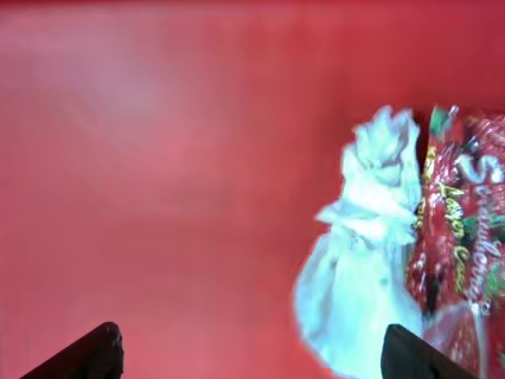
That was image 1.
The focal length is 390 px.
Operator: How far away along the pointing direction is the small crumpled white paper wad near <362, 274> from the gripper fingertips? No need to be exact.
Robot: Roughly 2cm.
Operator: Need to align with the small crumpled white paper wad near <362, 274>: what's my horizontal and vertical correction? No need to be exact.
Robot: 3cm right and 0cm up.
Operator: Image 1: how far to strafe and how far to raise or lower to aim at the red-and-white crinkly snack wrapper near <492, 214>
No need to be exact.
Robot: Jog 8cm right and 2cm up.
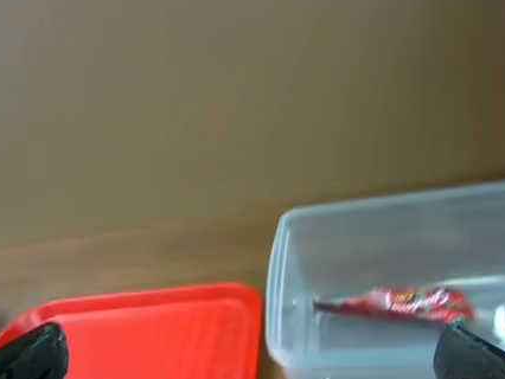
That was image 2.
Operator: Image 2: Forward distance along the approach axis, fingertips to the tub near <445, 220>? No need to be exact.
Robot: 24cm forward.
